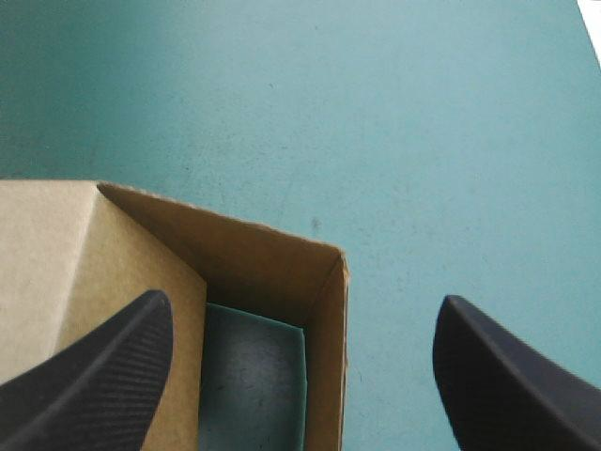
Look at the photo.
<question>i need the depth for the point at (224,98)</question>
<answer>Looks like 430 millimeters.</answer>
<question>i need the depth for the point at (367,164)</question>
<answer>Looks like 418 millimeters.</answer>
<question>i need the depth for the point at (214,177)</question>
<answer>Looks like 397 millimeters.</answer>
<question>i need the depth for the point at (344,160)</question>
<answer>Looks like 417 millimeters.</answer>
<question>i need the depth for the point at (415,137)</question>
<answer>Looks like 435 millimeters.</answer>
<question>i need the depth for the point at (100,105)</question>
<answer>Looks like 412 millimeters.</answer>
